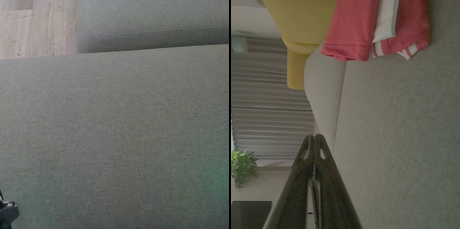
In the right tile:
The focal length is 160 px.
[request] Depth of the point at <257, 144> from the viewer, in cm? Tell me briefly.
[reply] The estimated depth of the point at <257, 144> from the camera is 371.5cm.
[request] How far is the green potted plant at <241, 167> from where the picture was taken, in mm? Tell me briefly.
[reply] Looking through the camera, the green potted plant at <241, 167> is about 2934mm away.
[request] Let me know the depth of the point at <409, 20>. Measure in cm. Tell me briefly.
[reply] The point at <409, 20> sits 16.3cm from the camera.
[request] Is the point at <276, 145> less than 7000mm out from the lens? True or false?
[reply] True.
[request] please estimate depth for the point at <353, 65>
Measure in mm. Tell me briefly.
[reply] The distance from the camera to the point at <353, 65> is 338mm.
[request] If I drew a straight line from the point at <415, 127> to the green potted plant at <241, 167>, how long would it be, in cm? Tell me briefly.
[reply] distance from the point at <415, 127> to the green potted plant at <241, 167> is roughly 377.1cm
